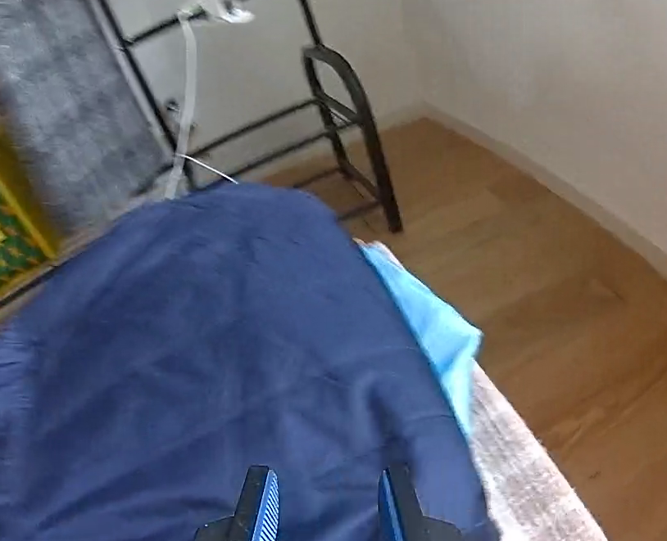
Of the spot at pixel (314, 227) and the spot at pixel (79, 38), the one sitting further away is the spot at pixel (79, 38).
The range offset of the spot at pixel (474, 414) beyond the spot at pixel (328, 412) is nine centimetres.
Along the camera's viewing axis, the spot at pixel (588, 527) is twenty-two centimetres out.
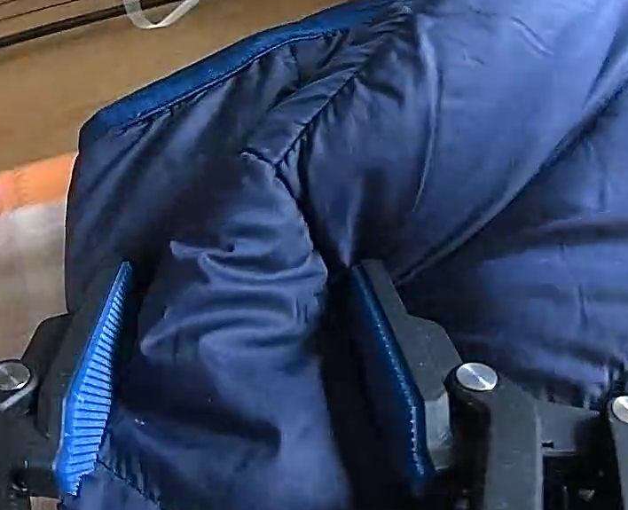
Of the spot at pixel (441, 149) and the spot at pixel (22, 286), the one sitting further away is the spot at pixel (22, 286).
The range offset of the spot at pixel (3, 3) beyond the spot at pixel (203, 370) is fifty-seven centimetres.
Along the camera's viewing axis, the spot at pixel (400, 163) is eleven centimetres out.
